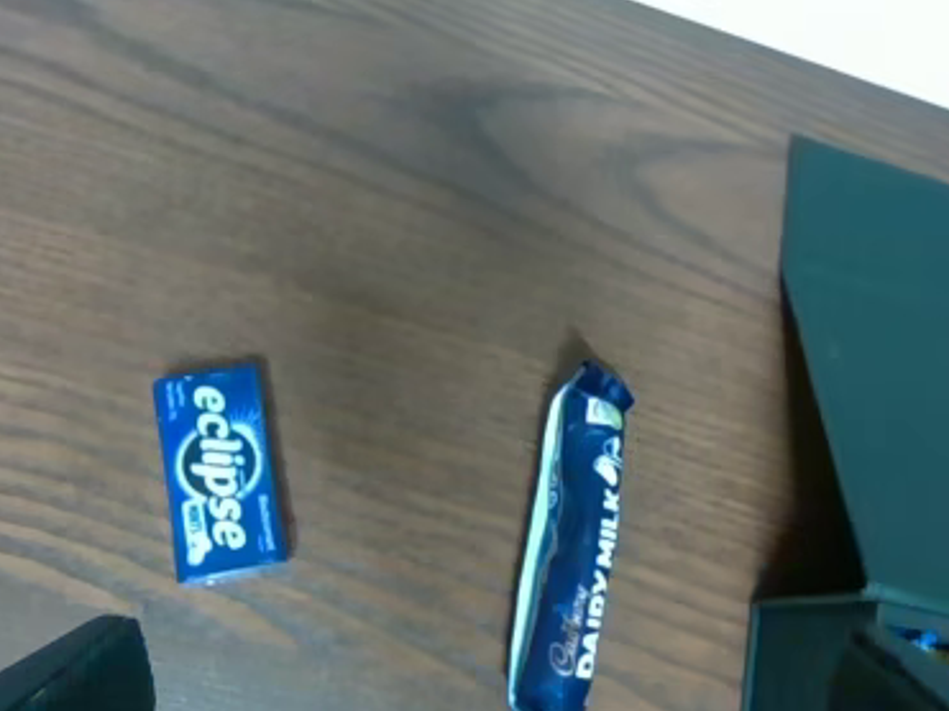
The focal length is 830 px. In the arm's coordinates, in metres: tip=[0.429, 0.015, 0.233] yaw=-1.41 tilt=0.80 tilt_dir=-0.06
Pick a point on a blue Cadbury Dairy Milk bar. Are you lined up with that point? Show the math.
Blue Cadbury Dairy Milk bar: pixel (553, 635)
Spot straight below the gripper: (336, 649)
Offset right in the picture ~ 0.079 m
Offset up in the picture ~ 0.006 m
Picture right, in the arm's axes = (cos(yaw), sin(yaw)) = (cos(-1.41), sin(-1.41)) = (0.160, -0.987)
Picture up, in the arm's axes = (-sin(yaw), cos(yaw)) = (0.987, 0.160)
Move = offset right * picture right + offset up * picture up = 0.079 * (0.160, -0.987) + 0.006 * (0.987, 0.160) = (0.019, -0.077) m
Goal = tip + move = (0.429, 0.015) + (0.019, -0.077) = (0.448, -0.062) m
Length of the move = sqrt(0.019**2 + (-0.077)**2) = 0.079 m
Lined up (within 0.02 m)? 0.079 >= 0.02, so no
